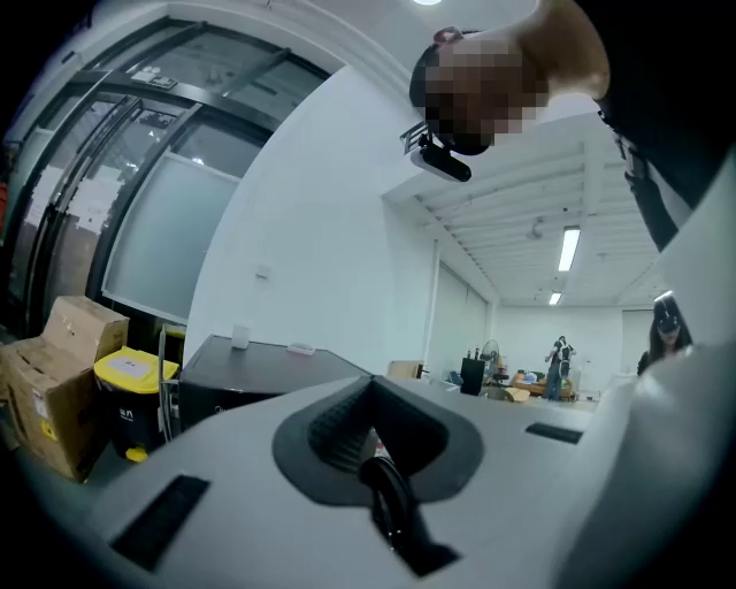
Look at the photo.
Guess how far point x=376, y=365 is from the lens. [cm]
149.5 cm
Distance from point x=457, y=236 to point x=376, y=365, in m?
2.045 m
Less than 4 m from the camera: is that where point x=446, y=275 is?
Yes
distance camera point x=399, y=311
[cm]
169.5 cm
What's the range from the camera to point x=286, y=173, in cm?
100.1 cm
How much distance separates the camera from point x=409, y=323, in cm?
180.2 cm
